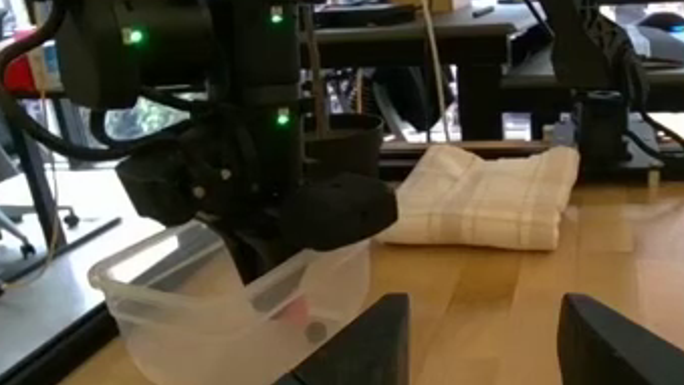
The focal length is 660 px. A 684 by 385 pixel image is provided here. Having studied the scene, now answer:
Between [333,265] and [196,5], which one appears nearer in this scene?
[196,5]

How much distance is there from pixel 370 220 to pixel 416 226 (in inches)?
8.69

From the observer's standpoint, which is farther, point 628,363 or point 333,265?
point 333,265

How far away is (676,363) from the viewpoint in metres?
0.073

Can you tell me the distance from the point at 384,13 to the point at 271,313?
0.941 metres

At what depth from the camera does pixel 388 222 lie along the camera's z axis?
38.2 centimetres

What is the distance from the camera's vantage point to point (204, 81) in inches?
15.03

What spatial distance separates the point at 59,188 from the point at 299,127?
3.615 meters

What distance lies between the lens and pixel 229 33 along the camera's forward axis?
1.222ft

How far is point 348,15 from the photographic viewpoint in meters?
1.258

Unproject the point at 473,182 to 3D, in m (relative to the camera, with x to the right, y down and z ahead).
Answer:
(0.129, -0.010, 0.627)

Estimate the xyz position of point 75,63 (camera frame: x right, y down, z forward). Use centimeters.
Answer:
(-13.6, -6.6, 35.9)

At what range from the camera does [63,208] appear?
3.502m

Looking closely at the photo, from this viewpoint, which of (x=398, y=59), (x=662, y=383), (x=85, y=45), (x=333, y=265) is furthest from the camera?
(x=398, y=59)

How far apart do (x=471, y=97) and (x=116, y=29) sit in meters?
0.812

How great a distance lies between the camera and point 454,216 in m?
0.572

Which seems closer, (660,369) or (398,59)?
(660,369)

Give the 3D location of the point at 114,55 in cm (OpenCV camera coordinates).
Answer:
(-11.0, -6.7, 33.7)

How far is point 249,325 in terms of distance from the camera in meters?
0.358

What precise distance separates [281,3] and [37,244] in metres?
3.164

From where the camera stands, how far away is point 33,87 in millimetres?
2380

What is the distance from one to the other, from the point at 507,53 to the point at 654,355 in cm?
102.8

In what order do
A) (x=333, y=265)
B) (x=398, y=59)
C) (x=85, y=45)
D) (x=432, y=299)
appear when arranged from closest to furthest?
1. (x=85, y=45)
2. (x=333, y=265)
3. (x=432, y=299)
4. (x=398, y=59)
